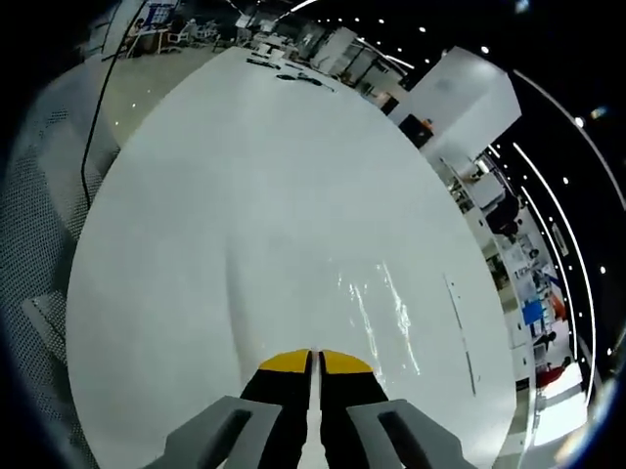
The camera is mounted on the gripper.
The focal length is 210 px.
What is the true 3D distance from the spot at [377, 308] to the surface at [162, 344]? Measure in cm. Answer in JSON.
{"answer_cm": 22.6}
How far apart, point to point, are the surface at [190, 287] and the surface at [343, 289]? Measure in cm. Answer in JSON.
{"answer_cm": 15.6}
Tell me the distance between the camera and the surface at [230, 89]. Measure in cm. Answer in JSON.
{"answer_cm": 34.9}
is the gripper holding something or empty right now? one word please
empty
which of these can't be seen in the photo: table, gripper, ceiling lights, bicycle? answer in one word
bicycle
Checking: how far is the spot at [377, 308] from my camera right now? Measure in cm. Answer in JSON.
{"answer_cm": 23.5}
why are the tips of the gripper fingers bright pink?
they aren't pink, the gripper's fingertips are yellow.
